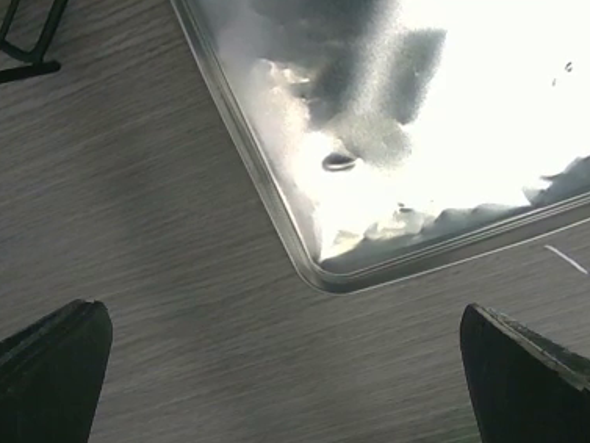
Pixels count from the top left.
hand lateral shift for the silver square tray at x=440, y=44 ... Right by 65 mm
